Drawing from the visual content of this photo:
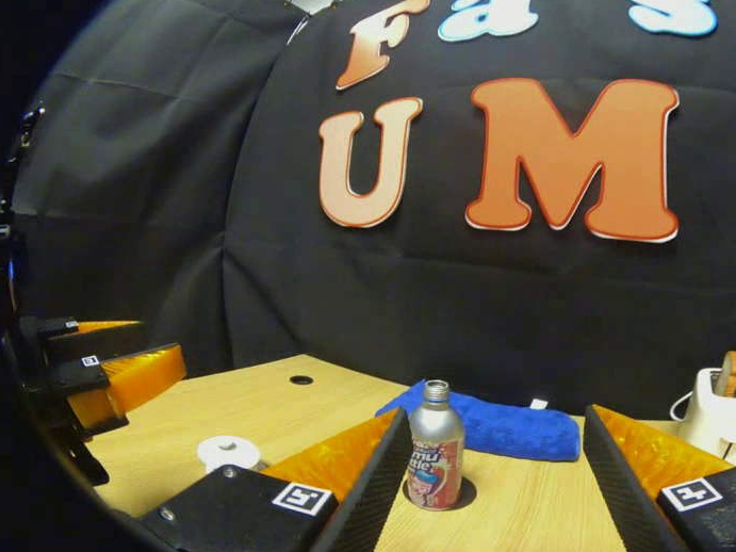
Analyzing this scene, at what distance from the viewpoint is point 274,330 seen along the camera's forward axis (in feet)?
3.016

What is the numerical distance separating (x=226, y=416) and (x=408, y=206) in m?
0.558

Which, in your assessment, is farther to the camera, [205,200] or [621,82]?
[205,200]

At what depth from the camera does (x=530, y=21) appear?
46.7cm

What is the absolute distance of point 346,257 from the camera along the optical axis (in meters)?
0.758

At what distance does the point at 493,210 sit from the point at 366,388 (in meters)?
0.474

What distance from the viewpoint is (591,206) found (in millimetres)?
416

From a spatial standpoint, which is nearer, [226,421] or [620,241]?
[620,241]

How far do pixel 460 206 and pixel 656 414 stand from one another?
21.75 inches

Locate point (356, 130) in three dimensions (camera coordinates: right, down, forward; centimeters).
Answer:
(-5.0, -37.1, 72.9)

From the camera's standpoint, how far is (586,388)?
464 mm

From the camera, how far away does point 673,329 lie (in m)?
0.354

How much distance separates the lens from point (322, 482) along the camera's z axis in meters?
0.092

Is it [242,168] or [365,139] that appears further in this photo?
[242,168]

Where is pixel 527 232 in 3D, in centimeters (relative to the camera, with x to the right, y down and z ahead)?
(24.8, -7.8, 49.1)

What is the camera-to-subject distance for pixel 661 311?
1.196ft

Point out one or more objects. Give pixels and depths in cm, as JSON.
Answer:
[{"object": "bottle", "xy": [434, 449], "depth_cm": 28.8}, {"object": "blue cloth", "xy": [500, 427], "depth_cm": 44.6}]

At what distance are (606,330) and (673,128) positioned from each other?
0.394 metres
